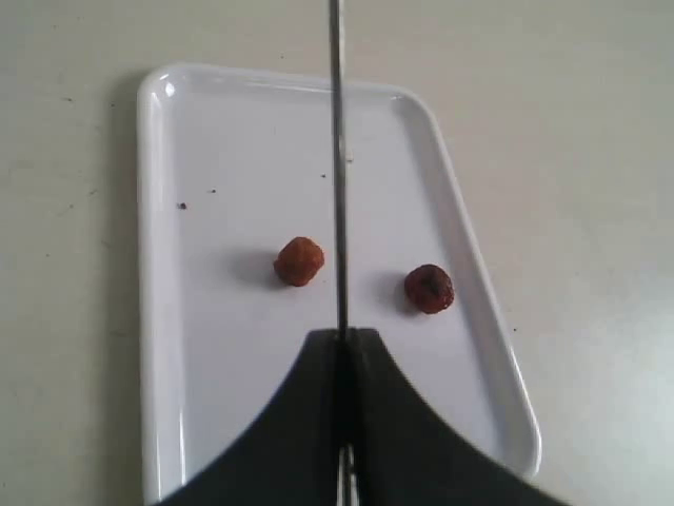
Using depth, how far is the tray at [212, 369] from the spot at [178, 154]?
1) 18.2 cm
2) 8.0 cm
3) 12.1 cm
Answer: 3
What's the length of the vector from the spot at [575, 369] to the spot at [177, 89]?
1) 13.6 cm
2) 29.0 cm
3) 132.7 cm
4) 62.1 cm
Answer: 2
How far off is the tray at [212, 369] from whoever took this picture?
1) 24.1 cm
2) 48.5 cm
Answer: 1
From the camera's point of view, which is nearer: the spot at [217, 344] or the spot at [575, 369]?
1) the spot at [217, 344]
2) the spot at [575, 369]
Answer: 1
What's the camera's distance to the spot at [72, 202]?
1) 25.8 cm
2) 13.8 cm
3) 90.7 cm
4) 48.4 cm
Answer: 1
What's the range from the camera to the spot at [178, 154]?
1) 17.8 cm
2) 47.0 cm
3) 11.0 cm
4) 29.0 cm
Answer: 4
